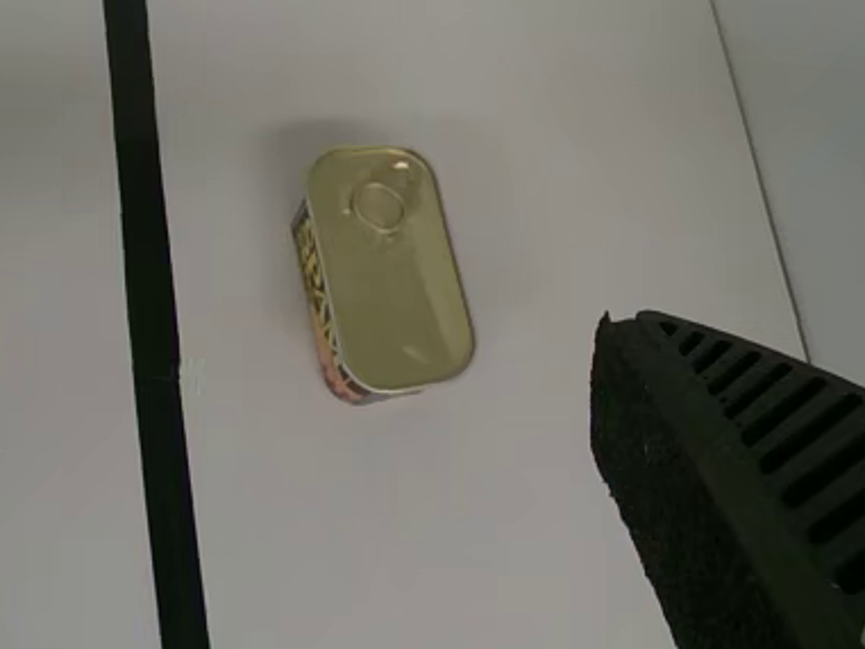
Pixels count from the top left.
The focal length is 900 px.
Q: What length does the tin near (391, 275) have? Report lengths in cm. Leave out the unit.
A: 10.2
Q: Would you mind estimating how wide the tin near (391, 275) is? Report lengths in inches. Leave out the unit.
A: 2.4
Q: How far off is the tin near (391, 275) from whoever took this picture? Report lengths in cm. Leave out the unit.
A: 35.3
